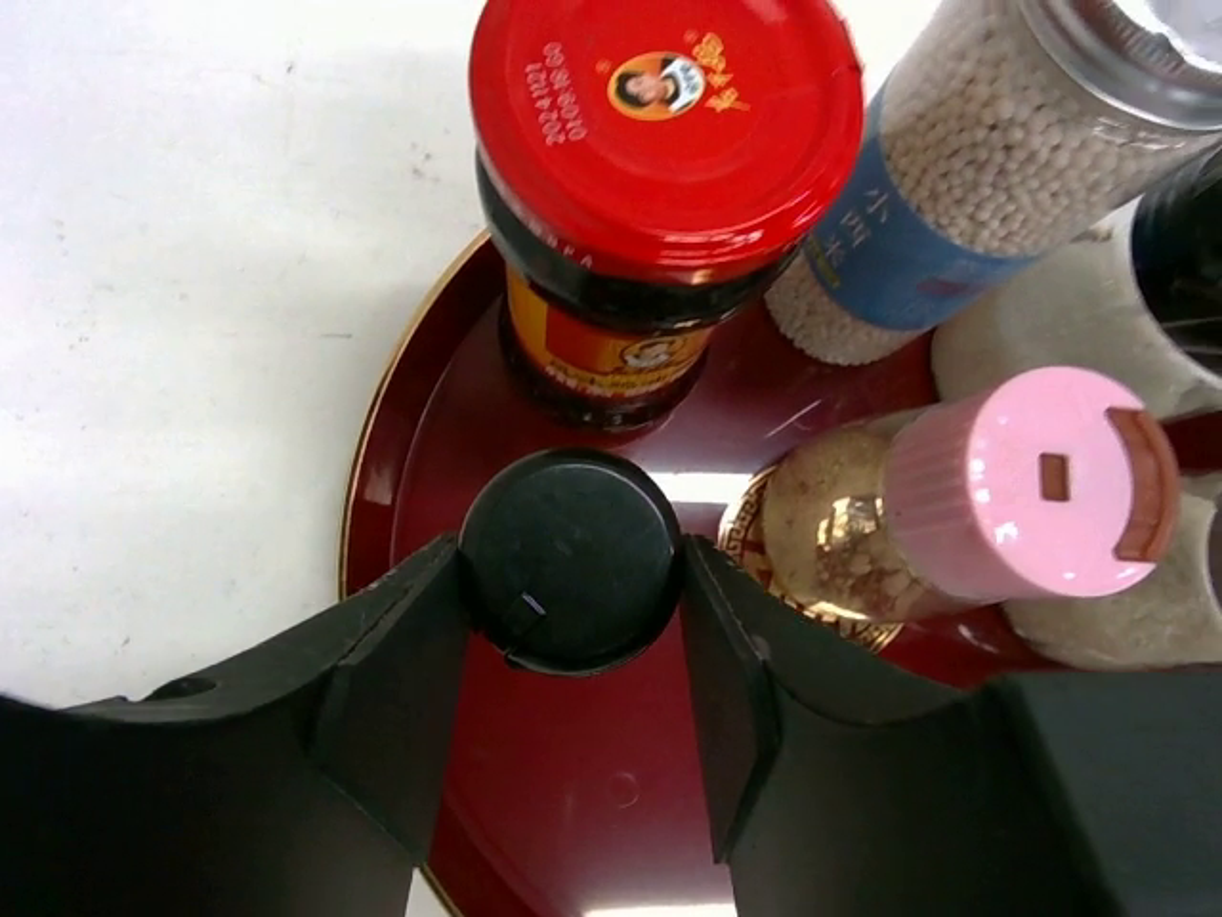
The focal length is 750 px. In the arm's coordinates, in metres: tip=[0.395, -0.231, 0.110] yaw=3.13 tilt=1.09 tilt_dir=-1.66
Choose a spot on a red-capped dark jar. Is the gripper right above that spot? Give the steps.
Red-capped dark jar: pixel (669, 144)
Where the gripper would land: (573, 552)
Offset right in the picture: about 0.010 m
Offset up in the picture: about 0.060 m
Picture right, in the arm's axes = (cos(yaw), sin(yaw)) = (cos(3.13), sin(3.13)) = (-1.000, 0.012)
Picture up, in the arm's axes = (-sin(yaw), cos(yaw)) = (-0.012, -1.000)
Move = offset right * picture right + offset up * picture up = 0.010 * (-1.000, 0.012) + 0.060 * (-0.012, -1.000) = (-0.011, -0.060) m
New position = tip + move = (0.395, -0.231) + (-0.011, -0.060) = (0.384, -0.291) m
Length of the move = sqrt((-0.011)^2 + (-0.060)^2) = 0.061 m
Lined up (within 0.02 m)? 0.061 >= 0.02, so no
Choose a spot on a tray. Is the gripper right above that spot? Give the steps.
Tray: pixel (569, 816)
Where the gripper would land: (573, 552)
Offset right in the picture: about 0.009 m
Offset up in the picture: about -0.073 m
Picture right, in the arm's axes = (cos(yaw), sin(yaw)) = (cos(3.13), sin(3.13)) = (-1.000, 0.012)
Picture up, in the arm's axes = (-sin(yaw), cos(yaw)) = (-0.012, -1.000)
Move = offset right * picture right + offset up * picture up = 0.009 * (-1.000, 0.012) + (-0.073) * (-0.012, -1.000) = (-0.008, 0.073) m
New position = tip + move = (0.395, -0.231) + (-0.008, 0.073) = (0.387, -0.158) m
Length of the move = sqrt((-0.008)^2 + 0.073^2) = 0.073 m
Lined up (within 0.02 m)? 0.073 >= 0.02, so no
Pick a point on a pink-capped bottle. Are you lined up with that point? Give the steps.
Pink-capped bottle: pixel (1033, 488)
Where the gripper would land: (573, 552)
Offset right in the picture: about 0.089 m
Offset up in the picture: about 0.011 m
Picture right, in the arm's axes = (cos(yaw), sin(yaw)) = (cos(3.13), sin(3.13)) = (-1.000, 0.012)
Picture up, in the arm's axes = (-sin(yaw), cos(yaw)) = (-0.012, -1.000)
Move = offset right * picture right + offset up * picture up = 0.089 * (-1.000, 0.012) + 0.011 * (-0.012, -1.000) = (-0.089, -0.010) m
New position = tip + move = (0.395, -0.231) + (-0.089, -0.010) = (0.306, -0.241) m
Length of the move = sqrt((-0.089)^2 + (-0.010)^2) = 0.090 m
Lined up (within 0.02 m)? 0.090 >= 0.02, so no
